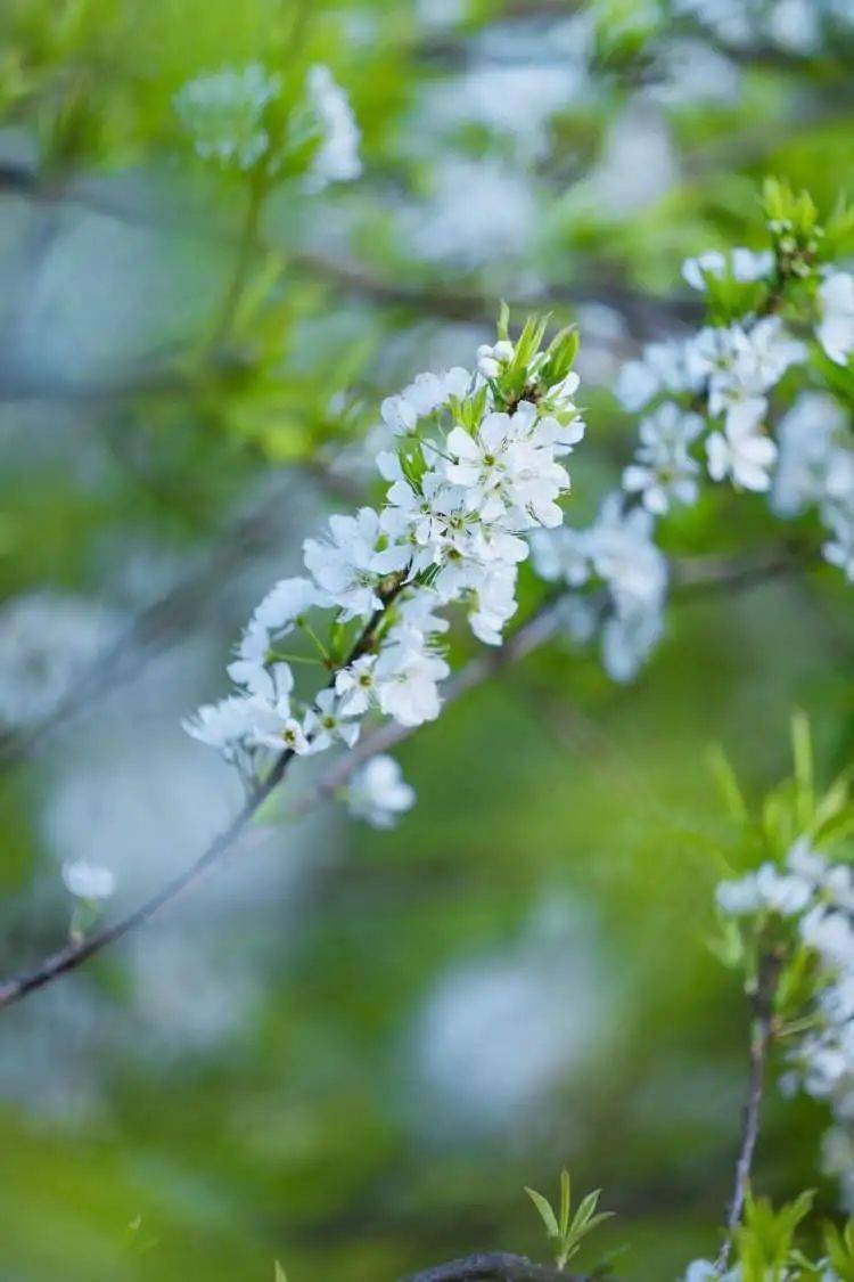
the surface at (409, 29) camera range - 821 millimetres.
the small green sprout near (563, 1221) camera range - 519 millimetres.
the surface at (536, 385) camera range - 492 millimetres.
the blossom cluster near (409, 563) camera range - 497 millimetres.
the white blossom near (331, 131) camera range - 671 millimetres.
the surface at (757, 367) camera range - 586 millimetres.
